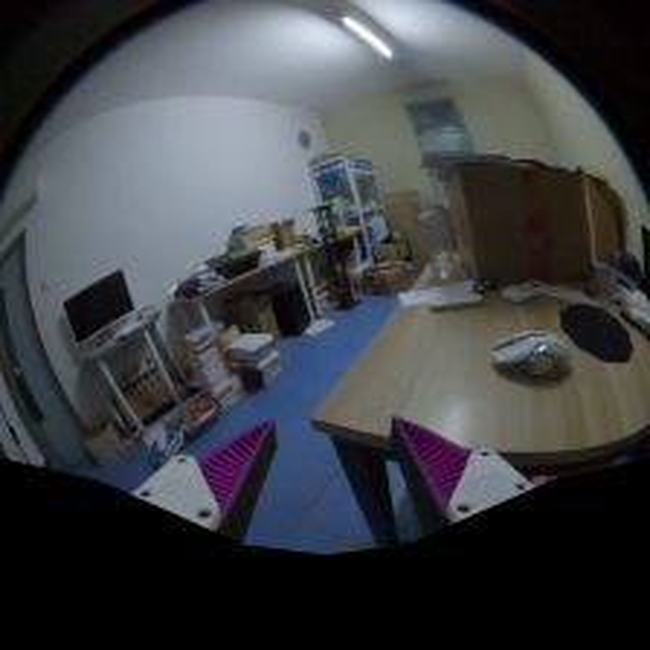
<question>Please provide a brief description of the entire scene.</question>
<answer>The photo shows a cluttered room with a blue floor, pale walls and a lit ceiling lamp. A wooden table on the right holds a large cardboard box and several smaller items, while a monitor, a long table and stacks of papers or books stand along the left wall. Two gripper fingers with purple ridged surfaces are visible at the bottom.</answer>
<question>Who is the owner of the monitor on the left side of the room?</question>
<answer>The photo does not show who owns the monitor, so I cannot tell.</answer>
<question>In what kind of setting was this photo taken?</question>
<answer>It was taken indoors, in what appears to be a cluttered office or workroom.</answer>
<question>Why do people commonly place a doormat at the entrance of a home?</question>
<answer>A doormat allows people to wipe dirt and moisture from their shoes before entering.</answer>
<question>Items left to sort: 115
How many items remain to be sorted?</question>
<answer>There are 115 items left to sort.</answer>
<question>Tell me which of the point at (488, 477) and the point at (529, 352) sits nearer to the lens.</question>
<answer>point at (488, 477)</answer>
